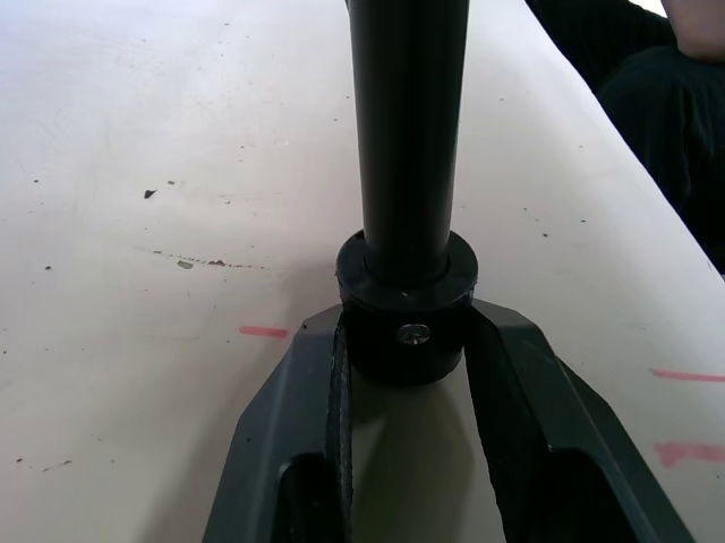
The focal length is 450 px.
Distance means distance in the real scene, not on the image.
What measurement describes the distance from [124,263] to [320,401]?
0.284 ft

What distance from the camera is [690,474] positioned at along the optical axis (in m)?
0.093

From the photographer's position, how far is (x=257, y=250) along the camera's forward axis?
0.418 feet

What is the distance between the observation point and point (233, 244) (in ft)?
0.422

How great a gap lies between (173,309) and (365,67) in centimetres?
7.8

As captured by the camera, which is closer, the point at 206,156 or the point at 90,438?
the point at 90,438

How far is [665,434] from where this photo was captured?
99 mm

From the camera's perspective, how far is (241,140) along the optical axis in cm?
16.9

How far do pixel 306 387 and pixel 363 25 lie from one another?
0.051m

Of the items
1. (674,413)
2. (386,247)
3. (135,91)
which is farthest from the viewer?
(135,91)

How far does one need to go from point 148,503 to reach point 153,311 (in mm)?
45

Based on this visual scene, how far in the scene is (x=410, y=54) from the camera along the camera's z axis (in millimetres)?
60

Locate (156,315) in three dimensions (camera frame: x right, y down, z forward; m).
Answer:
(-0.051, 0.011, 0.110)

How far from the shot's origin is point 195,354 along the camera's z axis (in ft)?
0.337

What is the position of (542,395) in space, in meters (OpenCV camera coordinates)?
(0.026, 0.018, 0.063)

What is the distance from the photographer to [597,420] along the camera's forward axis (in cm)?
6.2

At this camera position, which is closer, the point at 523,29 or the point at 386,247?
the point at 386,247

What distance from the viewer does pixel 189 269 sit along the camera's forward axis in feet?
0.399

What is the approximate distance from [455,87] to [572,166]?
0.442ft

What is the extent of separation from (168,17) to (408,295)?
0.250 m

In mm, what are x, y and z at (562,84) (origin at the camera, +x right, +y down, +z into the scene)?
(104, -97, 231)

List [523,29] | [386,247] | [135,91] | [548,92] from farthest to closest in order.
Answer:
[523,29]
[548,92]
[135,91]
[386,247]

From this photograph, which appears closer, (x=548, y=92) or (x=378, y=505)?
(x=378, y=505)
